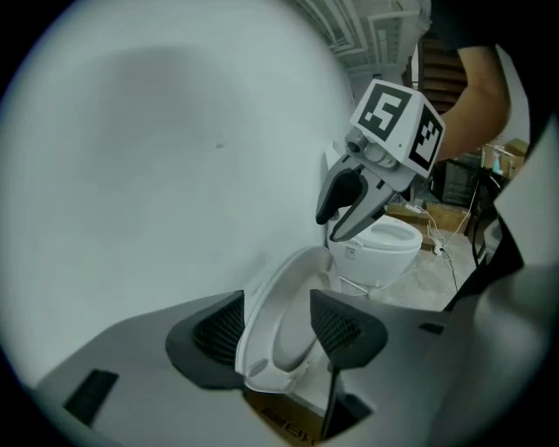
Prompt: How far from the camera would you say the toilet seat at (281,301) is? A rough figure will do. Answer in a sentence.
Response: I'd say 20 cm.

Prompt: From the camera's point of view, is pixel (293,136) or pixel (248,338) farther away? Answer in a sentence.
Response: Pixel (293,136) is farther.

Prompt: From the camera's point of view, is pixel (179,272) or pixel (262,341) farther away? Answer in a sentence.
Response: Pixel (179,272) is farther.

